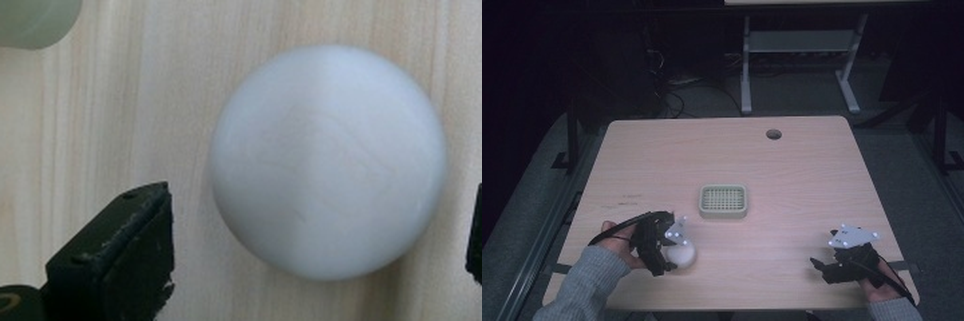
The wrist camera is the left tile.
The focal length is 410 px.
I need the width of the ball located at x=330, y=161.

0.062 m

